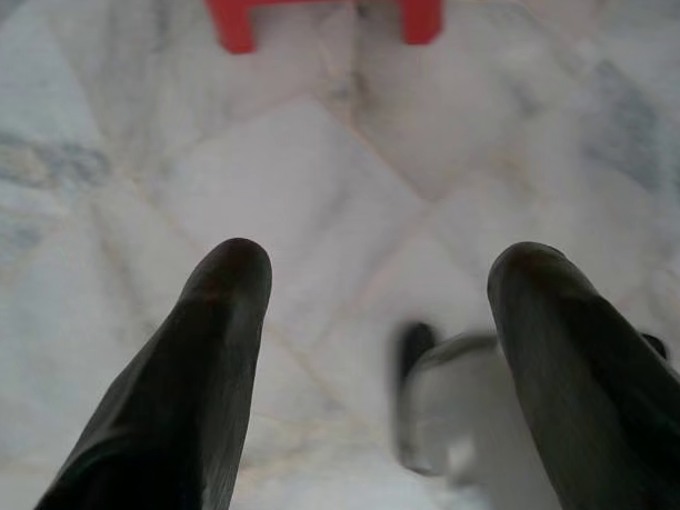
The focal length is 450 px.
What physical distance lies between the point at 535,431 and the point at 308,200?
0.594 m

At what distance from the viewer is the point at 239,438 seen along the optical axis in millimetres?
79

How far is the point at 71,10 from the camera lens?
2.426ft

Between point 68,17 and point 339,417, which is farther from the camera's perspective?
point 68,17

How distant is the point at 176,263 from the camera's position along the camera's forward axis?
2.201ft

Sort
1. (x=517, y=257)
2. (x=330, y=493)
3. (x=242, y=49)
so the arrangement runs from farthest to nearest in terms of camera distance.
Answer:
(x=242, y=49), (x=330, y=493), (x=517, y=257)

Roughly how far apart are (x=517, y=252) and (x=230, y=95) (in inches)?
26.22

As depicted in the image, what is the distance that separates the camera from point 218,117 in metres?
0.683

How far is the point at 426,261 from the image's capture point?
2.073 feet

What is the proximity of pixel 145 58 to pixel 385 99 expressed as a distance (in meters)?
0.383

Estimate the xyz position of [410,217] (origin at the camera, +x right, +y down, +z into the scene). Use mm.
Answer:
(99, -54, 640)

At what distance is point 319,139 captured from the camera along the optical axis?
0.664 metres

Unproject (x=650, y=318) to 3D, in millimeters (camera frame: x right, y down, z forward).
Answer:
(422, 86, 603)

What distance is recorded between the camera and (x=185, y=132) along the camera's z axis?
68.6 cm

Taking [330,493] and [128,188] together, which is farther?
[128,188]

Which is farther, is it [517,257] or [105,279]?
[105,279]

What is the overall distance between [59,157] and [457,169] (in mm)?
608

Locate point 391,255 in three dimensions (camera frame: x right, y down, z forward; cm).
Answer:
(7.2, 0.0, 63.8)

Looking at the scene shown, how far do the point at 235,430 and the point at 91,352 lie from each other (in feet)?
2.314

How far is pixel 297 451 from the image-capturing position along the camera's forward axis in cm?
62.8

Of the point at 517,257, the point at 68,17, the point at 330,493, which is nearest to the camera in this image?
the point at 517,257

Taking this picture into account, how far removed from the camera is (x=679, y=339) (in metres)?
0.597

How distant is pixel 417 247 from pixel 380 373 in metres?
0.183
